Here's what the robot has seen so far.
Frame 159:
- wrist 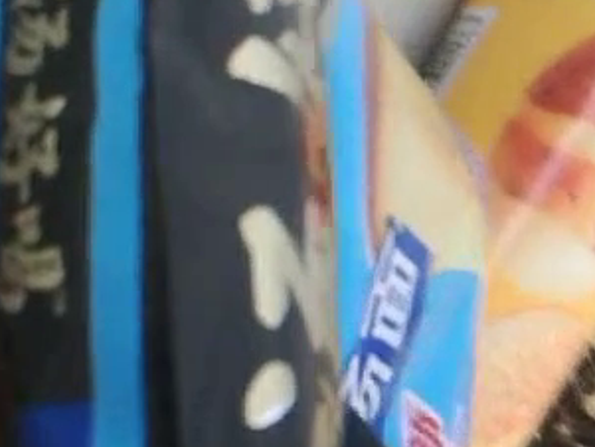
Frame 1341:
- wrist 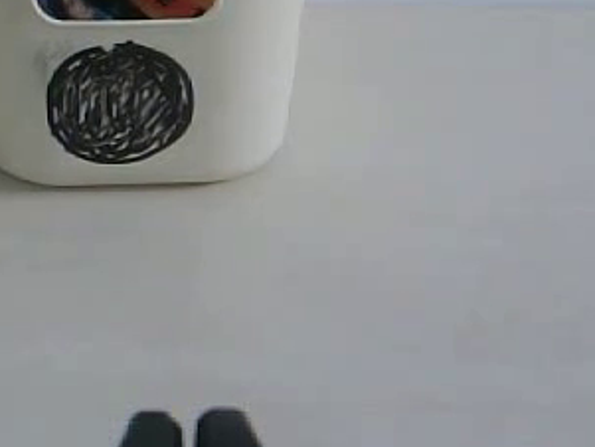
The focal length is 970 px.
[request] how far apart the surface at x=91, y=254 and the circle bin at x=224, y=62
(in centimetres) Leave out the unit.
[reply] 10.6
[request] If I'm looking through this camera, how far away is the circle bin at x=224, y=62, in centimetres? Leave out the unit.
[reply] 43.9
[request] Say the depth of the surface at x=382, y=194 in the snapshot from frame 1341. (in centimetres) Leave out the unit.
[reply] 49.0
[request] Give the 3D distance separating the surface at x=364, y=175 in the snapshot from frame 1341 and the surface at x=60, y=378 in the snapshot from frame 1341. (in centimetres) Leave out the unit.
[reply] 20.1
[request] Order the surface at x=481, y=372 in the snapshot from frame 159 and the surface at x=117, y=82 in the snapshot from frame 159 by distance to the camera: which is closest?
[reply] surface at x=117, y=82 in the snapshot from frame 159
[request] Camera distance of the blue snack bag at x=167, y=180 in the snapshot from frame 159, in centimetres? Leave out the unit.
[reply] 7.1
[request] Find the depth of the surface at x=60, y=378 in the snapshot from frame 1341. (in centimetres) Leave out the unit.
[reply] 37.3
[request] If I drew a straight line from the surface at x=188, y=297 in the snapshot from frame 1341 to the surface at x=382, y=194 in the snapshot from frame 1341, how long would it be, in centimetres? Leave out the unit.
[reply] 12.4
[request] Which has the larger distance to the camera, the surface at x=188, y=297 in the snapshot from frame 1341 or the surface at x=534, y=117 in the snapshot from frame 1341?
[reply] surface at x=534, y=117 in the snapshot from frame 1341
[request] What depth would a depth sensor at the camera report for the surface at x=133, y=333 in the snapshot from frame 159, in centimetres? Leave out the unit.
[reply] 6.9
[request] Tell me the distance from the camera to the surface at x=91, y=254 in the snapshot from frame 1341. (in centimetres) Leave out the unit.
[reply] 43.7
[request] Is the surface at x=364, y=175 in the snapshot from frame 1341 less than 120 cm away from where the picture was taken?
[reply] yes
